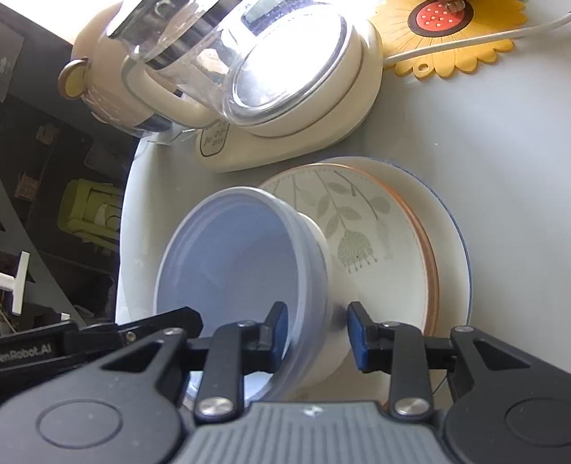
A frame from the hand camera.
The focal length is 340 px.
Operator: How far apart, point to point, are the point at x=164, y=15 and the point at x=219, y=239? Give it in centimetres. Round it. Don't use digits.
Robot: fourteen centimetres
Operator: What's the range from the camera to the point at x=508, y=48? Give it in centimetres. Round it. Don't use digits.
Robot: twenty centimetres
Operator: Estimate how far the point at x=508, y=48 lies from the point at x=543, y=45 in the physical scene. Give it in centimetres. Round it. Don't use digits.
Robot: three centimetres
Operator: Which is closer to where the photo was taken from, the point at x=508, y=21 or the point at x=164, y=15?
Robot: the point at x=164, y=15
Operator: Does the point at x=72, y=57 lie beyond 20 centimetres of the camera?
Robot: yes
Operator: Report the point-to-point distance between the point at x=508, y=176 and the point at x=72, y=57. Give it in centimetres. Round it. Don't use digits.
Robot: fifty-two centimetres
